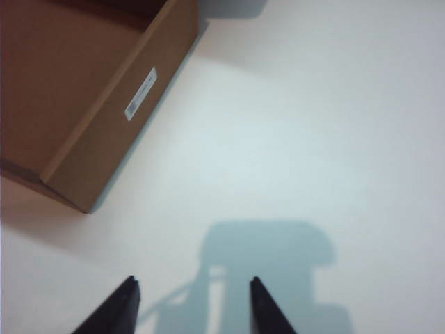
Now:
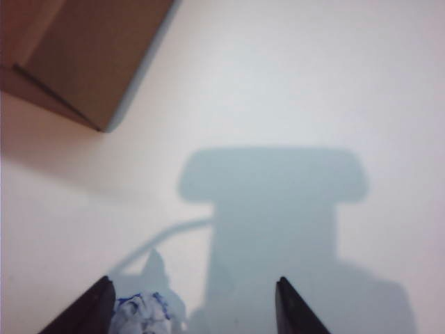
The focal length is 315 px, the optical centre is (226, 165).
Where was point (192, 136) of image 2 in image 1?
[149, 217]
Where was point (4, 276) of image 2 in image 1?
[4, 318]
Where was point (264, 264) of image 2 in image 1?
[193, 310]
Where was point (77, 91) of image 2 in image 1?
[73, 191]
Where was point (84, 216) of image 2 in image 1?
[67, 274]
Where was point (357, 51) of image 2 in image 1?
[262, 163]
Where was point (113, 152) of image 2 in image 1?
[93, 227]
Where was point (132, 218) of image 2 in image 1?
[101, 276]
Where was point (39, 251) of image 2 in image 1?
[32, 300]
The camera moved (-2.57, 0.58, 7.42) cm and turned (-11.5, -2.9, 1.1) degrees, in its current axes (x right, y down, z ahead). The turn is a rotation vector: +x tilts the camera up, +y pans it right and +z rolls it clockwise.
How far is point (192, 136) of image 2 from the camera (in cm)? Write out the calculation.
Match in image 1: (149, 217)
Lens distortion: small
Corrected for the turn = (149, 217) rotated by (11.5, 2.9, -1.1) degrees = (167, 154)
Parallax in x = 167 - 192 = -25 px
Pixels from centre = 167 - 226 = -59 px
Depth = (focal length * move right - pixels from centre * move ahead) / parallax = (315 * (-2.57) - (-59) * 7.42) / (-25) = (-809.55 - (-437.78)) / (-25) = -371.77 / (-25) = 14.9 cm
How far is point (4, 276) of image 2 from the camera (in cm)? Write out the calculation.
Match in image 1: (4, 318)
Lens distortion: small
Corrected for the turn = (4, 318) rotated by (11.5, 2.9, -1.1) degrees = (44, 246)
Parallax in x = 44 - 4 = 40 px
Pixels from centre = 44 - 226 = -182 px
Depth = (focal length * move right - pixels from centre * move ahead) / parallax = (315 * (-2.57) - (-182) * 7.42) / 40 = (-809.55 - (-1350.44)) / 40 = 540.89 / 40 = 13.5 cm
